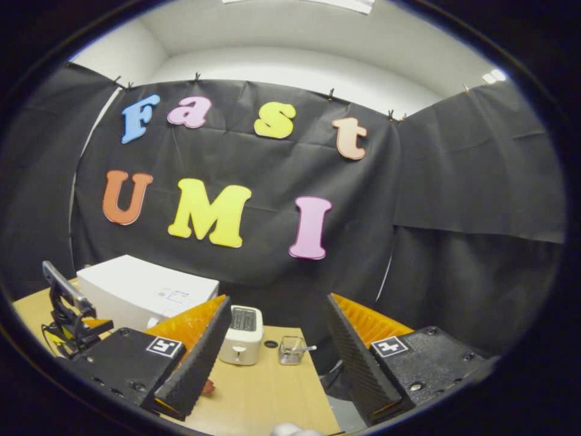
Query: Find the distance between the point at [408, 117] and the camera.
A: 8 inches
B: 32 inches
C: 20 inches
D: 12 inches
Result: B: 32 inches
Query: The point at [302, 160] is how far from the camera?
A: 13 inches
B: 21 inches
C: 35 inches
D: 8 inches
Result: C: 35 inches
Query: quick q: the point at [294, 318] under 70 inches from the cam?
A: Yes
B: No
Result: A: Yes
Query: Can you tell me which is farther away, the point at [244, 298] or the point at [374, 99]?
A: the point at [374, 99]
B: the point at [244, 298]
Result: A: the point at [374, 99]
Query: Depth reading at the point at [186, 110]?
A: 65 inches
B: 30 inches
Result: B: 30 inches
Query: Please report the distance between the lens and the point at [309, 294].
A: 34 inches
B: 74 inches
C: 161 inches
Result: A: 34 inches
